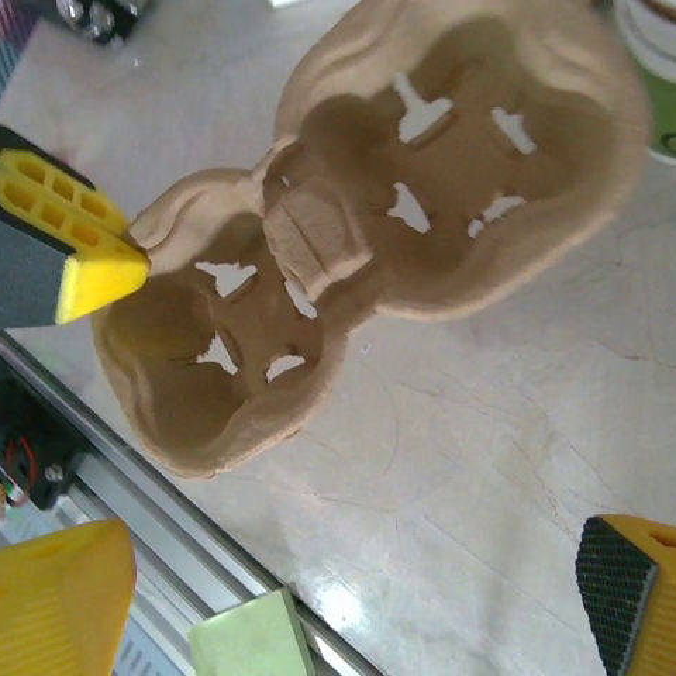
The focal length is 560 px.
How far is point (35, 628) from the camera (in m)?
0.066
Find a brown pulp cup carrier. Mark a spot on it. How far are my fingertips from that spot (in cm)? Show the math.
Where the fingertips would meet: at (357, 548), depth ≈ 9.3 cm
Brown pulp cup carrier: at (459, 140), depth ≈ 20.5 cm
Forward = object depth - fingertip depth = 20.5 - 9.3 = 11.2 cm
Right of the fingertips ≈ 4.0 cm
Down from the fingertips ≈ -10.9 cm
Straight-line distance = √(forward² + right² + down²) = √(11.2² + 4.0² + (-10.9)²) = 16.1 cm
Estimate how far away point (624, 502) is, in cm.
29.4
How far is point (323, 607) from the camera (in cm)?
35.3
